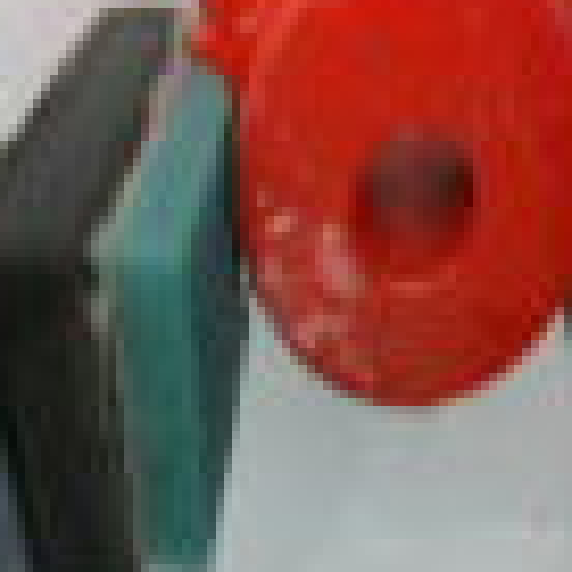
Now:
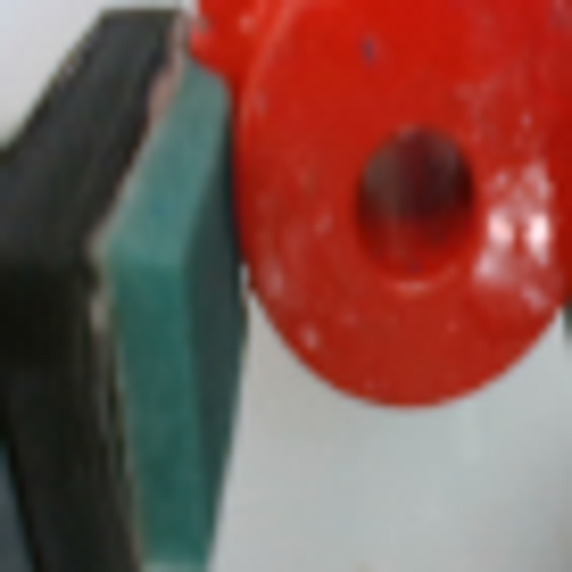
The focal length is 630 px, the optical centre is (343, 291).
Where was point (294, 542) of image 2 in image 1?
out of view
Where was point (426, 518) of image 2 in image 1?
out of view
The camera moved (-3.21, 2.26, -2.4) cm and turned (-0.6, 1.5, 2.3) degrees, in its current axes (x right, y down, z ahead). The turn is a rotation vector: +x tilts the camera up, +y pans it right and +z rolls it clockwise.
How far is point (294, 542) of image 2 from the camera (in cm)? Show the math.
Match in image 1: out of view, so can't triangulate
Estimated depth ≈ 34.2 cm
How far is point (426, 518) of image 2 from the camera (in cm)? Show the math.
Match in image 1: out of view, so can't triangulate
Estimated depth ≈ 34.6 cm
